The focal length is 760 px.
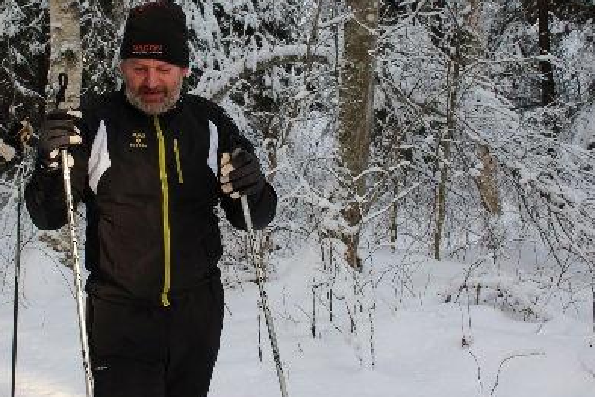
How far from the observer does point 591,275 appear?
24.3 ft

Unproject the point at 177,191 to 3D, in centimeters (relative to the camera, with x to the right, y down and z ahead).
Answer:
(-43, -2, 273)

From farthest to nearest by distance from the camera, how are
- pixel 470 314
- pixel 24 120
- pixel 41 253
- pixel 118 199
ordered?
pixel 41 253 → pixel 470 314 → pixel 24 120 → pixel 118 199

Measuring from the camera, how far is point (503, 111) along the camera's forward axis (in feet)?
26.5

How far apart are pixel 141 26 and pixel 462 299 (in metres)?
4.84

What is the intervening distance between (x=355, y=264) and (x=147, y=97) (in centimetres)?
473

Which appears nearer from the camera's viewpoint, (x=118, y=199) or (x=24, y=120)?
(x=118, y=199)

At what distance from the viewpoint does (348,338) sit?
19.1 feet

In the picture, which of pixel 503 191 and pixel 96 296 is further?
pixel 503 191

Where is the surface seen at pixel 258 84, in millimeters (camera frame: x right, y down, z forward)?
(-632, -1829, 12055)

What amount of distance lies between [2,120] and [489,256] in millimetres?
10451

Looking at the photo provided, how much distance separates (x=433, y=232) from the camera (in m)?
9.75

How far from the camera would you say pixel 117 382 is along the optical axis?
270cm

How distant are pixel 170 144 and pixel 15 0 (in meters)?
11.9

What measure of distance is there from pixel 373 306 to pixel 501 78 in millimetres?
5641

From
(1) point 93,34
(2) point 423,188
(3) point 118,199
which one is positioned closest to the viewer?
(3) point 118,199

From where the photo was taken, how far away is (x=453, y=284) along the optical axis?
23.2ft

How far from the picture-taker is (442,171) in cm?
835

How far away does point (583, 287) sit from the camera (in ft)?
24.5

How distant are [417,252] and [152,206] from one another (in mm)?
5807

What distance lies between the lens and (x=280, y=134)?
7.69 meters

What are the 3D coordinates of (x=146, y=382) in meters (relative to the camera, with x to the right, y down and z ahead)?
(-0.55, 0.66, 2.73)

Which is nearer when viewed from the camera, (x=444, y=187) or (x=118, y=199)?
(x=118, y=199)
